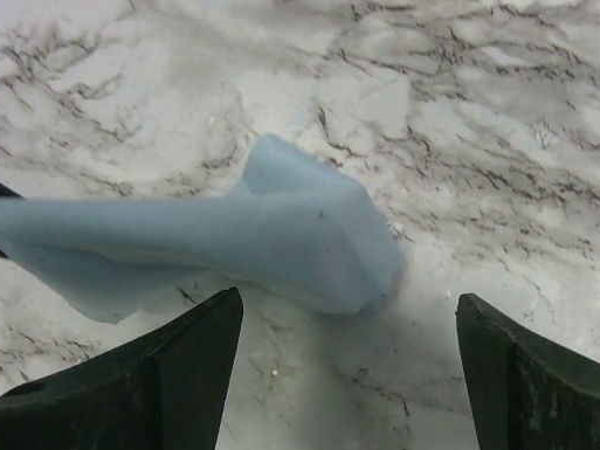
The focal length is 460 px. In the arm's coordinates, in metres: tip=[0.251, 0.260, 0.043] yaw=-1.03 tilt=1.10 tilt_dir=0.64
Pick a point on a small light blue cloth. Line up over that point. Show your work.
Small light blue cloth: pixel (298, 230)
Spot straight below the gripper: (353, 309)
Offset right in the image ~ -0.007 m
Offset up in the image ~ 0.019 m
Image right, in the arm's axes = (cos(yaw), sin(yaw)) = (cos(-1.03), sin(-1.03)) = (0.515, -0.857)
Image up, in the arm's axes = (-sin(yaw), cos(yaw)) = (0.857, 0.515)
Move = offset right * image right + offset up * image up = -0.007 * (0.515, -0.857) + 0.019 * (0.857, 0.515) = (0.013, 0.016) m
Target = tip + move = (0.251, 0.260) + (0.013, 0.016) = (0.264, 0.276) m
Distance to move = sqrt(0.013**2 + 0.016**2) = 0.021 m
Lined up before moving (within 0.02 m)? 0.021 >= 0.02, so no
